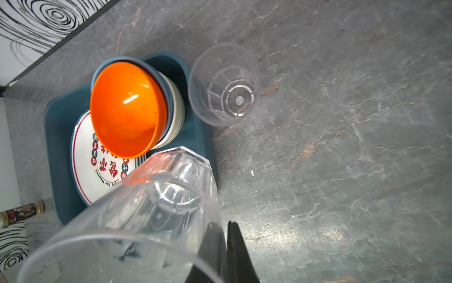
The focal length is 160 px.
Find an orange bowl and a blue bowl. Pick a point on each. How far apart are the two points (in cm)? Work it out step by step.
Orange bowl: pixel (129, 112), depth ≈ 23.0 cm
Blue bowl: pixel (143, 65), depth ≈ 19.7 cm
Difference in the image plane ≈ 6.1 cm
Depth difference = 23.0 - 19.7 = 3.3 cm
Total distance = √(difference in the image plane² + depth difference²) = √(6.1² + 3.3²) = 6.9 cm
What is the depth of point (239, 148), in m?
0.259
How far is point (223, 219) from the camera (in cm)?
27.3
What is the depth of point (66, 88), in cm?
41.5
